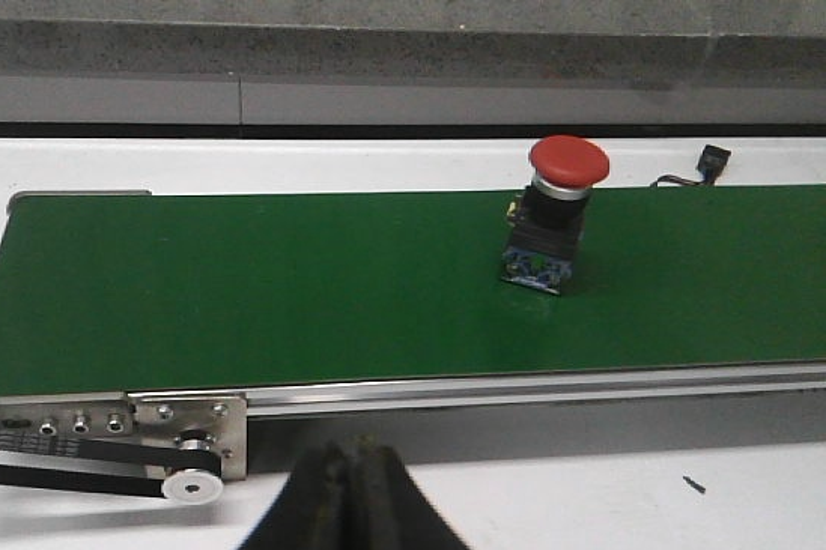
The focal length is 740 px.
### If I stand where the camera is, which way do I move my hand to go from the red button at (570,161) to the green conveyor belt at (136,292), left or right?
left

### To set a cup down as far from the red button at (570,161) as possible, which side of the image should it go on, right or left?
left

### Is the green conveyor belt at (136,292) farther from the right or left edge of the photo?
right

